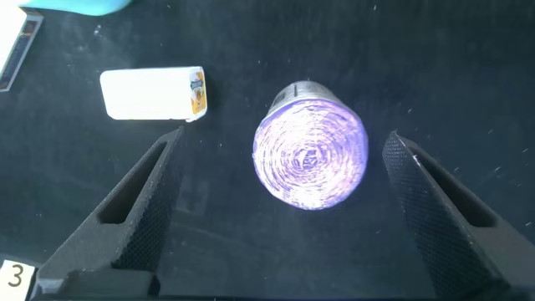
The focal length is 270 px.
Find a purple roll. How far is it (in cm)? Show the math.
Location: (311, 138)
Edge pixels: (263, 120), (361, 179)
Size in the image = √((361 - 263)² + (179 - 120)²) = 114 px
Real size ≈ 6.2 cm
Distance from the camera = focal length · real size / size in the image = 270 · 6.2 / 114 = 14.7 cm
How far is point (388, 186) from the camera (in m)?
0.265
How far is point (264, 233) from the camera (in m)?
0.305
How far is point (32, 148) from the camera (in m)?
0.308
